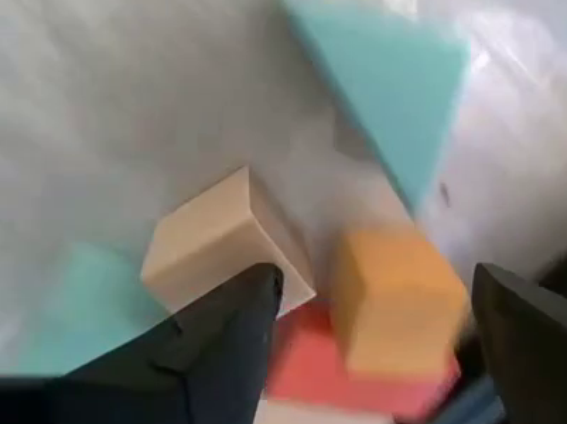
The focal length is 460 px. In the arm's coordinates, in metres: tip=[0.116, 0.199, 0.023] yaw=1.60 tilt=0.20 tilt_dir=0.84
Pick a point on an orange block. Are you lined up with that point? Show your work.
Orange block: at (395, 298)
Where the gripper would land: (353, 212)
Gap right in the image ~ 0.006 m
Gap up in the image ~ -0.009 m
Image right, in the arm's axes = (cos(yaw), sin(yaw)) = (cos(1.60), sin(1.60)) = (-0.029, 1.000)
Image up, in the arm's axes = (-sin(yaw), cos(yaw)) = (-1.000, -0.029)
Move = gap right * image right + gap up * image up = 0.006 * (-0.029, 1.000) + (-0.009) * (-1.000, -0.029) = (0.009, 0.006) m
Target = tip + move = (0.116, 0.199) + (0.009, 0.006) = (0.125, 0.205) m
Distance to move = sqrt(0.009**2 + 0.006**2) = 0.011 m
Lined up (within 0.02 m)? 0.011 < 0.02, so yes
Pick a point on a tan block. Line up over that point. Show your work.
Tan block: at (219, 242)
Where the gripper would land: (353, 212)
Gap right in the image ~ -0.036 m
Gap up in the image ~ 0.013 m, after correcting for the viewing angle (in raw pixels, the point is below the landing spot)
Image right, in the arm's axes = (cos(yaw), sin(yaw)) = (cos(1.60), sin(1.60)) = (-0.029, 1.000)
Image up, in the arm's axes = (-sin(yaw), cos(yaw)) = (-1.000, -0.029)
Move = gap right * image right + gap up * image up = -0.036 * (-0.029, 1.000) + 0.013 * (-1.000, -0.029) = (-0.012, -0.036) m
Target = tip + move = (0.116, 0.199) + (-0.012, -0.036) = (0.104, 0.163) m
Distance to move = sqrt((-0.012)**2 + (-0.036)**2) = 0.038 m
Lined up already (within 0.02 m)? 0.038 >= 0.02, so no
